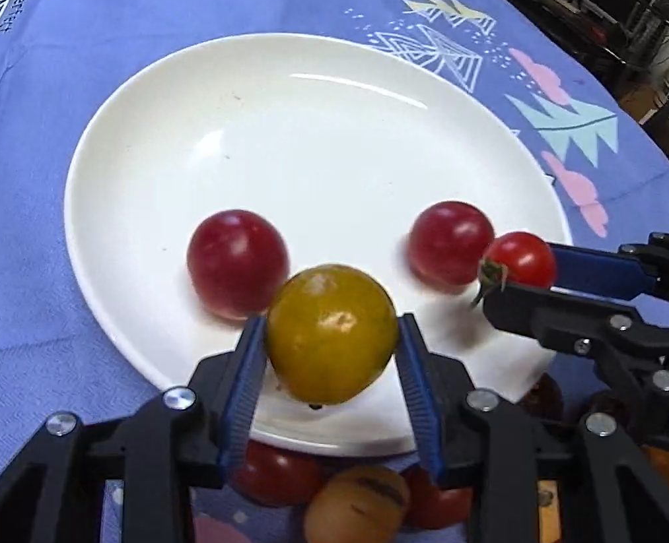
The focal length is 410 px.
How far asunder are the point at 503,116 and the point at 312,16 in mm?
202

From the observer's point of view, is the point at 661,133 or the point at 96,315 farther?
the point at 661,133

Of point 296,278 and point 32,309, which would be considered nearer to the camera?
point 296,278

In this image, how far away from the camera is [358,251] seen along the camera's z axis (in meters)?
0.20

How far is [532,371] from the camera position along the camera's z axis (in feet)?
0.48

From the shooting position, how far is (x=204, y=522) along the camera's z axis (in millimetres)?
122

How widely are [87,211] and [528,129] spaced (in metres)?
0.33

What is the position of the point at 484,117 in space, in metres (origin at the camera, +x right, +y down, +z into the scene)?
(0.101, -0.101, 0.244)

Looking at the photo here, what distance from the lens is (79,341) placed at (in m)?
0.14

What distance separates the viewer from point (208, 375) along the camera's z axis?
0.09m

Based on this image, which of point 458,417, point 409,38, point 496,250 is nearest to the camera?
point 458,417

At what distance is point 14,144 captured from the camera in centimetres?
17.7

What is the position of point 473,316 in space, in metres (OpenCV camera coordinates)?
(0.067, 0.023, 0.188)

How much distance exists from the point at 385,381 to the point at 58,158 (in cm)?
20.5

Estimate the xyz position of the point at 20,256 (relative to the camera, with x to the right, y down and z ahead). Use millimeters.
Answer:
(-148, -2, 150)

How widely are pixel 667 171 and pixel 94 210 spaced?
0.49 meters

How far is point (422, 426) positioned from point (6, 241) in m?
0.20

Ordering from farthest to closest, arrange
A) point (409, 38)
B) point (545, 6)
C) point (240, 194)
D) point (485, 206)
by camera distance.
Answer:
point (545, 6), point (409, 38), point (485, 206), point (240, 194)

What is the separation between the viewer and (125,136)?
0.574 feet

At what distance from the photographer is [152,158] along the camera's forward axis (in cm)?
18.6

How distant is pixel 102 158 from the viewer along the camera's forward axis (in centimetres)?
16.0

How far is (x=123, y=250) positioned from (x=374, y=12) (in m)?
0.36

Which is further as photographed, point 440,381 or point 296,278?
point 296,278
